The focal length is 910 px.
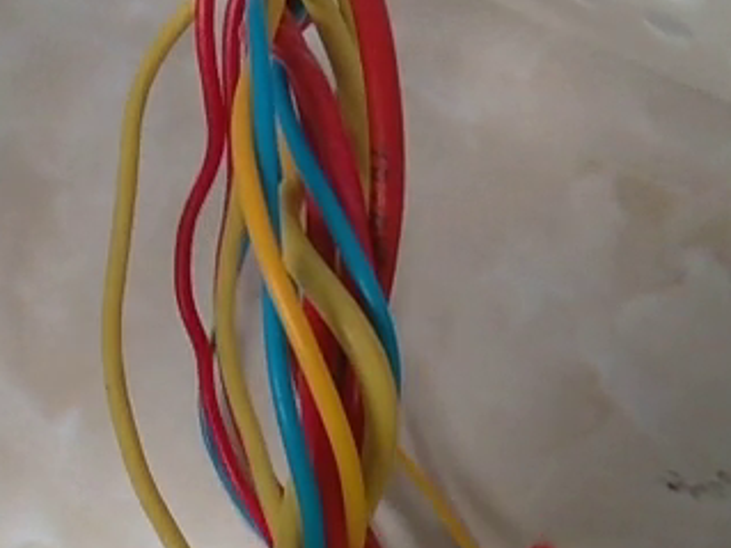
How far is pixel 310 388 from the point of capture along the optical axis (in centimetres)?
7.8

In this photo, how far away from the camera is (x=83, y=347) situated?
0.181 m

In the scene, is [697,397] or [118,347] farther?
[118,347]

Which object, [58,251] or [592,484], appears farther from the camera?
[58,251]

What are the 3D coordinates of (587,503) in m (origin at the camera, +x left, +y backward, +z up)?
(-0.037, -0.155, -0.039)

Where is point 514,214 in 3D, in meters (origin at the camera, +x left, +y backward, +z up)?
(-0.027, -0.169, 0.011)

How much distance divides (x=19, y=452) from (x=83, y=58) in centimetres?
8.7

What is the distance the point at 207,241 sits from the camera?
0.181m

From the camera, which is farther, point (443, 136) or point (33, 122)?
point (33, 122)

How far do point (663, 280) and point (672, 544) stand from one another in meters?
0.044

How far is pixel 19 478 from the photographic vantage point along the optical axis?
17.8 centimetres

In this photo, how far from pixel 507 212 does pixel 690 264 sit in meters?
0.033

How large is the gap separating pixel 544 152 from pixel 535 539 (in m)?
0.069

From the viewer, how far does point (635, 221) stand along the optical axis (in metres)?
0.164

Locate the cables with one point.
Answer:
(310, 189)

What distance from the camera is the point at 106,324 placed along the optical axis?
0.586 feet

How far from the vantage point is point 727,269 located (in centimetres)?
15.9

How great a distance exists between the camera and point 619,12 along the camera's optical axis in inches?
5.97
